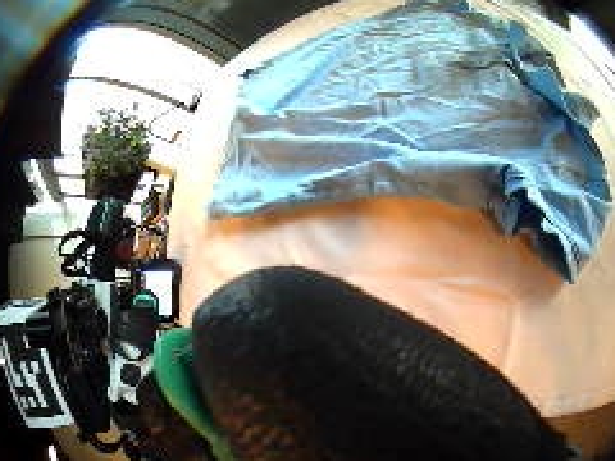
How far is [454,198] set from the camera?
12.4cm

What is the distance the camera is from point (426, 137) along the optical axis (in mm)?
148

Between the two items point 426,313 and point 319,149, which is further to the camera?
point 319,149

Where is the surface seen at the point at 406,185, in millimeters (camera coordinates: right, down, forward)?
(74, -36, 140)

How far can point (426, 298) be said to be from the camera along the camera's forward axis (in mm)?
131

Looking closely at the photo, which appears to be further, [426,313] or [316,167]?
[316,167]

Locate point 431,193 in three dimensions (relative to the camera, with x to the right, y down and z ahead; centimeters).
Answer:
(9.2, -3.0, 13.2)

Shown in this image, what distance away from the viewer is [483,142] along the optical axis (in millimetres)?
120

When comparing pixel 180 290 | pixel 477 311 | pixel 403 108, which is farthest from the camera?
pixel 180 290

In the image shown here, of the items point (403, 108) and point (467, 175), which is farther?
point (403, 108)

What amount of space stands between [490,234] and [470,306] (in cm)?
5.7

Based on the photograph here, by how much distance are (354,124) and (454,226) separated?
5.33 inches

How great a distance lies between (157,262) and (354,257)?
1.225 ft

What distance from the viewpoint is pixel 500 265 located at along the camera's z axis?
0.10 meters

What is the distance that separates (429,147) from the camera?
0.15 m

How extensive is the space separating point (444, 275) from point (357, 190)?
9.8cm

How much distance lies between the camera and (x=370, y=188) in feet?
0.51

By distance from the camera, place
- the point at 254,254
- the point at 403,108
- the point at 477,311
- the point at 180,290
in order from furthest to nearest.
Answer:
the point at 180,290, the point at 254,254, the point at 403,108, the point at 477,311

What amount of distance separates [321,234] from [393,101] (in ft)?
0.50

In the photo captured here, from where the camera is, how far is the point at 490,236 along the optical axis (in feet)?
0.37

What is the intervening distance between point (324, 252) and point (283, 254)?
0.05 metres

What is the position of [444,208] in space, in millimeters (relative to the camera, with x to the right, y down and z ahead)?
(109, -20, 138)

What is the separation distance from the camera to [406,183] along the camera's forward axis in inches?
5.49
